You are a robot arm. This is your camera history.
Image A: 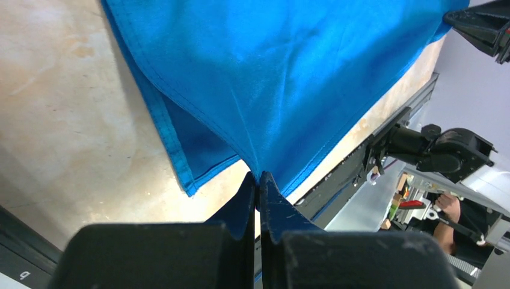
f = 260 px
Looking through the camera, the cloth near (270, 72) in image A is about 18.8 cm away.
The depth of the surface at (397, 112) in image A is 51.5 cm.
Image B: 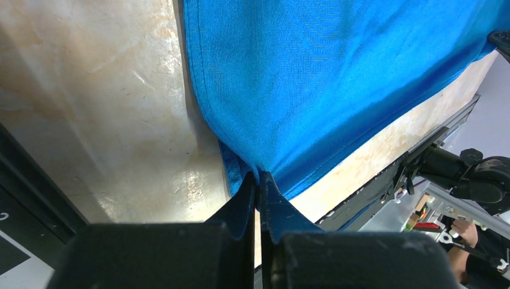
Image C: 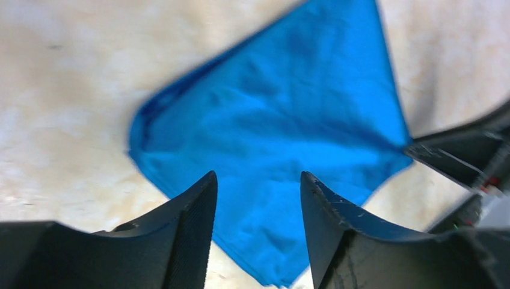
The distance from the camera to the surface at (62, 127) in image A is 10.8 cm.
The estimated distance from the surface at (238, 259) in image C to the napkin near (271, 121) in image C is 14.3 cm.
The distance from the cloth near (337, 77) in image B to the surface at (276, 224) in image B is 12.7 cm.
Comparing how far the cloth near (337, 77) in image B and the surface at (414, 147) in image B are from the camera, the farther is the surface at (414, 147) in image B.
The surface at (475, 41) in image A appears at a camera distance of 37.2 cm.
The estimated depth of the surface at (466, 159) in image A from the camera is 41.0 cm.
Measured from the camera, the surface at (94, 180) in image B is 10.0 cm away.
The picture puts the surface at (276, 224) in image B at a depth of 7.6 cm.
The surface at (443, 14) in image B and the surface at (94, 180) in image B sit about 30.2 cm from each other.
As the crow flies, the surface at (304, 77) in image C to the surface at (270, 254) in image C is 18.5 cm.
